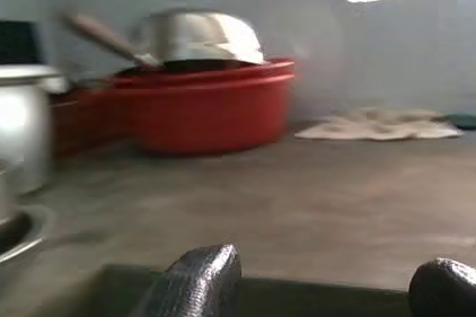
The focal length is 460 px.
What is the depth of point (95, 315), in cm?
30.1
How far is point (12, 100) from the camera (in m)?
0.429
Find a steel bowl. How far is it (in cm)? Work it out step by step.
Position in the image: (177, 34)
Edge pixels: (132, 34), (257, 37)
Apparent size = sqrt((257 - 132)**2 + (37 - 34)**2) = 125 px
True size ~ 17.2 cm
Distance = focal length * true size / apparent size = 460 * 17.2 / 125 = 63.3 cm
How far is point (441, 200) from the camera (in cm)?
38.9
